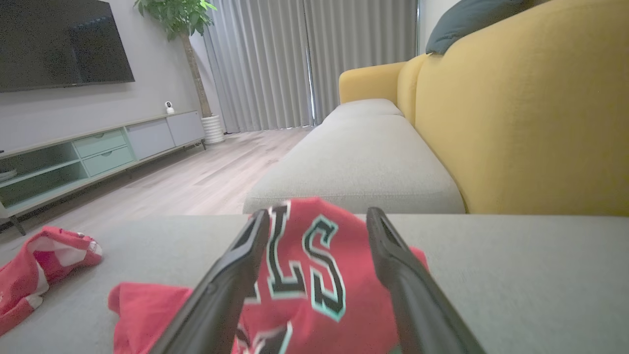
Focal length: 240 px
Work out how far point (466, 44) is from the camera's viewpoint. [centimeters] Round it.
65 cm.
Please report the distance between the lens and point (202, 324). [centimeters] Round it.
Point (202, 324) sits about 6 cm away.
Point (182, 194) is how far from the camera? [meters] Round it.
It's roughly 1.72 m from the lens.
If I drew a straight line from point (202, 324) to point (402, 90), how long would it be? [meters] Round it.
It comes to 2.17 m.
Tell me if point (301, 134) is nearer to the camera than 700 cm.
Yes
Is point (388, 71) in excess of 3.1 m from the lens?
No
